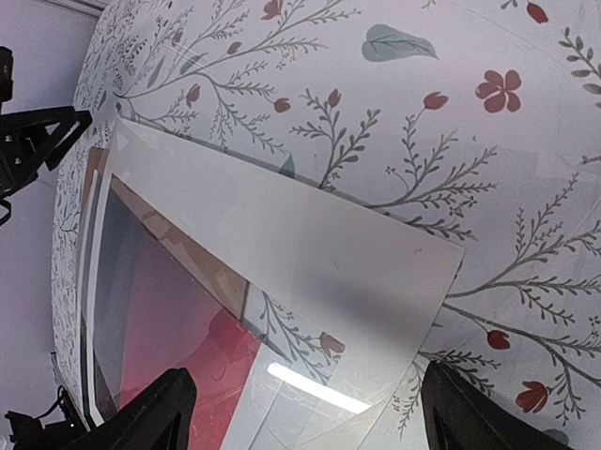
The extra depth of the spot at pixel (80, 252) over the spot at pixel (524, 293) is 24.0 cm.
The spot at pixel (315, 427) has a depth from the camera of 12.1 cm.
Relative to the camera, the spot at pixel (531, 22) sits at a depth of 7.6 cm.
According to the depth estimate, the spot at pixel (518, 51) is 8.0 cm from the camera.
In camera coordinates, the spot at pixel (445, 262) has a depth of 9.6 cm.
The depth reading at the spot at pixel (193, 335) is 17.1 cm.
